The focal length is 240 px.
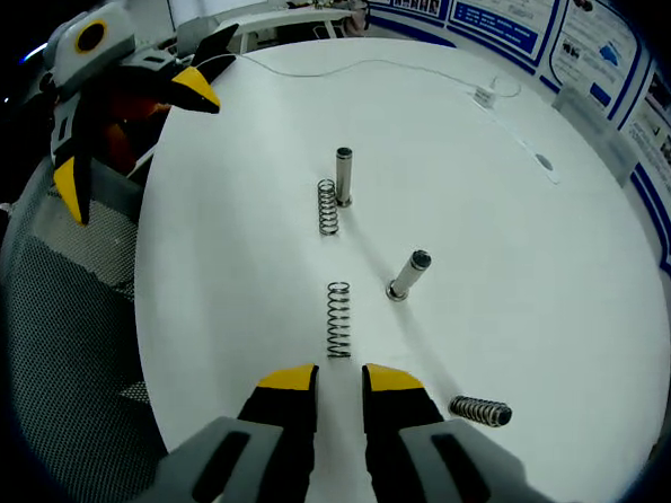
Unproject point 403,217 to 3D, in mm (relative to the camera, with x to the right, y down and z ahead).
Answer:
(59, -30, 203)

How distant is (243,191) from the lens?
217mm

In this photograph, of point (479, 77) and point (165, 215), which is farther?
point (479, 77)

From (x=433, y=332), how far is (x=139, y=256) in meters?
0.281

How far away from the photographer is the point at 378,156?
24.0cm

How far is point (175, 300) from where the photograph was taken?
0.166 meters

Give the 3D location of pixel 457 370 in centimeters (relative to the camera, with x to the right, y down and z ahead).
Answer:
(8.9, 8.7, 14.3)

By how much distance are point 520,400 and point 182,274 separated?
1.022 ft

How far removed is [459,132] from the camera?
275mm

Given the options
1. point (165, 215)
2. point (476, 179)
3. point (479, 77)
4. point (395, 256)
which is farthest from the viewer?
point (479, 77)

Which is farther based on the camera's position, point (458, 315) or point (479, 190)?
point (479, 190)

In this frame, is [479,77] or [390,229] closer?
[390,229]

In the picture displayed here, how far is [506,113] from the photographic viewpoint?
336mm

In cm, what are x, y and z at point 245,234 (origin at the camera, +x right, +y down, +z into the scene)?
(-7.7, -1.5, 19.4)

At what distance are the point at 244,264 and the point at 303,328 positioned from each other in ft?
0.232

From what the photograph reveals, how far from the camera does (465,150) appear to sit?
0.255 m

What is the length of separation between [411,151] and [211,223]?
0.736 feet

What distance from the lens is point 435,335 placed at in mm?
156

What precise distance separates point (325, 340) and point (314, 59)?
1.833 ft

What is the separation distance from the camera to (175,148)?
0.863 ft

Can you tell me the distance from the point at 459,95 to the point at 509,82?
44.3 centimetres

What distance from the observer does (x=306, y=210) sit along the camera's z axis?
0.673 feet

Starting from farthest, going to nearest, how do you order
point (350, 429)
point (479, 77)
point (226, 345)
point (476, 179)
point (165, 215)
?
point (479, 77) → point (476, 179) → point (165, 215) → point (226, 345) → point (350, 429)
